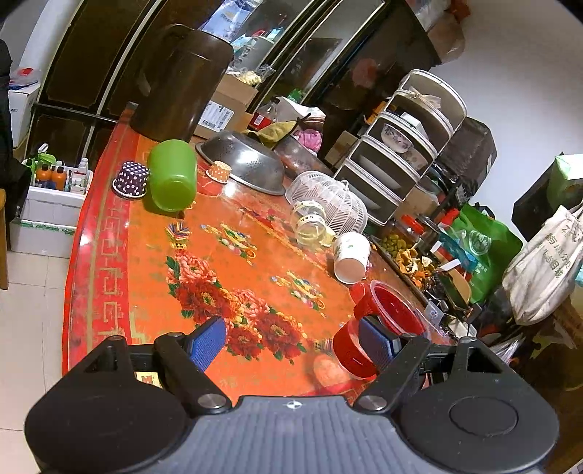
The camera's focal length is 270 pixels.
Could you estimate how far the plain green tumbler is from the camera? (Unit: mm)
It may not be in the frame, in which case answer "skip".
285 mm
